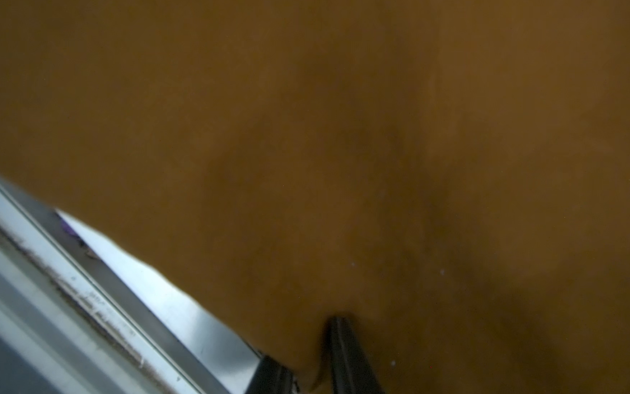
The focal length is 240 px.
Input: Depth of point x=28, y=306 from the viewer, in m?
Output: About 0.093 m
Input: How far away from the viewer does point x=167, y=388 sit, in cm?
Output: About 10.4 cm
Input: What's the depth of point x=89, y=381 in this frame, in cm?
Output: About 9.9 cm
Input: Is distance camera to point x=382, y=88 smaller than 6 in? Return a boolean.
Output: True
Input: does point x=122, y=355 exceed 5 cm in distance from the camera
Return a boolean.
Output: True
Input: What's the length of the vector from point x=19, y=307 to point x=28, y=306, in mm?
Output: About 4 mm
